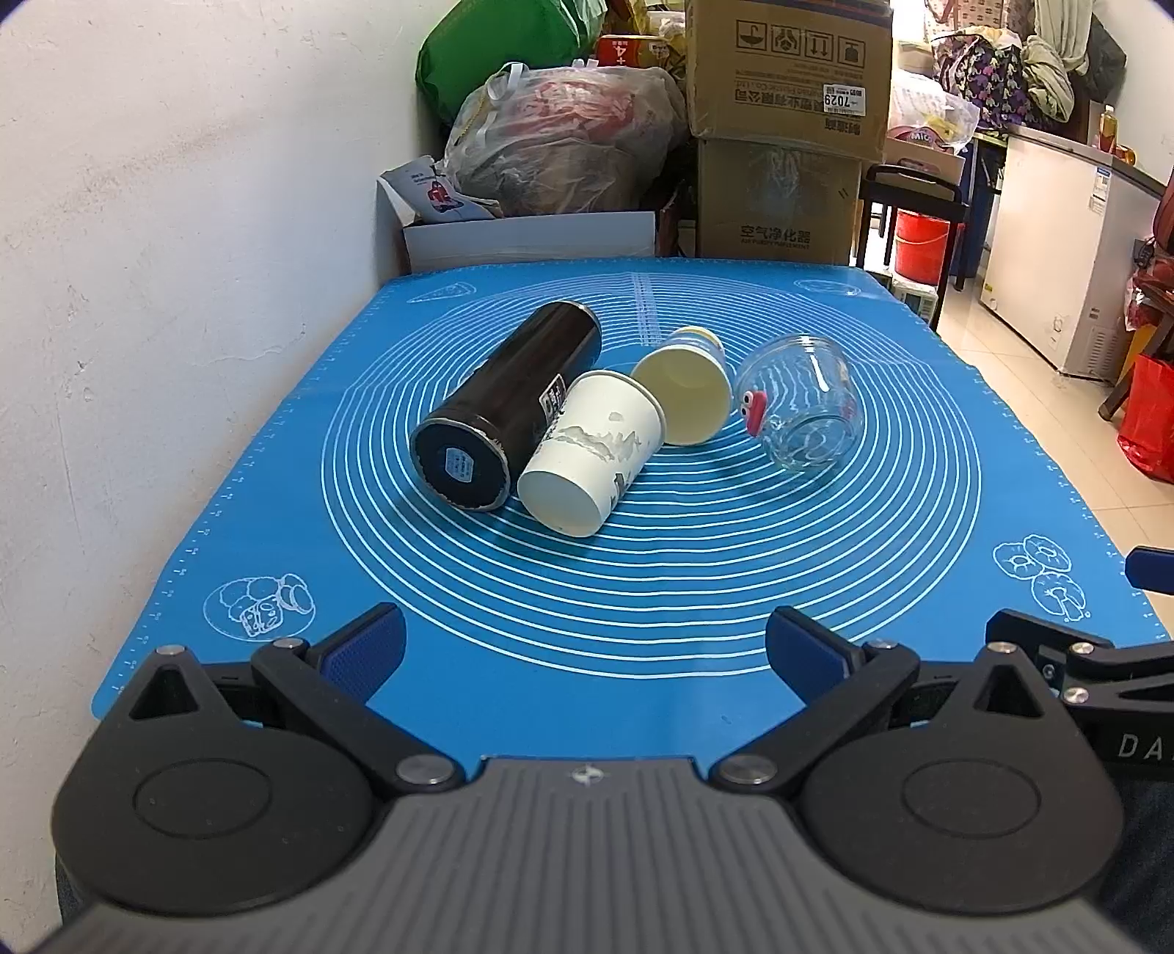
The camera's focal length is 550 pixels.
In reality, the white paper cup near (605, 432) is 5.3 cm wide.
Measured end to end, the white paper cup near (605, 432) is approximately 9.6 cm.
